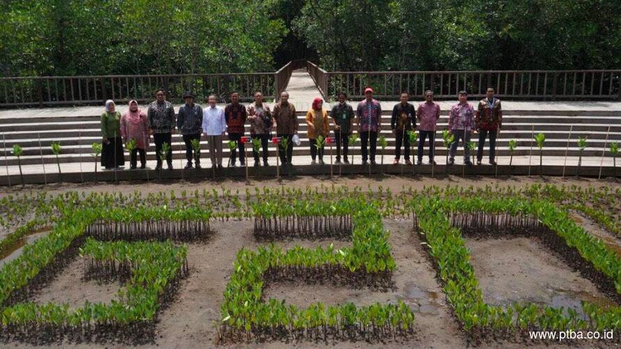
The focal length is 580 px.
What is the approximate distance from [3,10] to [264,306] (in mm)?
19081

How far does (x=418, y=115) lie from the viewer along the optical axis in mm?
12734

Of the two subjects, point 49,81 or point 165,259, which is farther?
point 49,81

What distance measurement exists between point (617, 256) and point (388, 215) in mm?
3445

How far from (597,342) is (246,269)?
3803 mm

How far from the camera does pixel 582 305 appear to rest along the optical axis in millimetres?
6059

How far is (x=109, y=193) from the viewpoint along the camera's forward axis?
11.3 metres

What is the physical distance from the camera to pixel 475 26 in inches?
842

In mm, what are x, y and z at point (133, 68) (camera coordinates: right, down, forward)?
(-7010, -4187, 23094)

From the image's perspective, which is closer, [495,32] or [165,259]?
[165,259]

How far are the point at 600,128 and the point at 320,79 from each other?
9474 millimetres

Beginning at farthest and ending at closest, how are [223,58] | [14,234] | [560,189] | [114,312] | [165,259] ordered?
[223,58] > [560,189] > [14,234] > [165,259] > [114,312]

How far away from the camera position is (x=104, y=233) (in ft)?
29.0

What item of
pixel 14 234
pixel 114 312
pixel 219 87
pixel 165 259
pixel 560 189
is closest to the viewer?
pixel 114 312

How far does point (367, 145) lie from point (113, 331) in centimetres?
939

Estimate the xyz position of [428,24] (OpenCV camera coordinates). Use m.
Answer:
(4.37, -5.57, 21.62)

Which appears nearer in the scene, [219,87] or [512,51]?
[219,87]

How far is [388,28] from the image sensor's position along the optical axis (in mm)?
22844

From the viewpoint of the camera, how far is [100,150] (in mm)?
12094

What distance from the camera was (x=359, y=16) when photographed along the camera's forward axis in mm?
23312

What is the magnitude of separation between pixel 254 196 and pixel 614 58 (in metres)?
16.4

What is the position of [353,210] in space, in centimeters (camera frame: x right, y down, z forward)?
(66, 55, 898)

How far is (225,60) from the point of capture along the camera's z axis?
21.4 meters
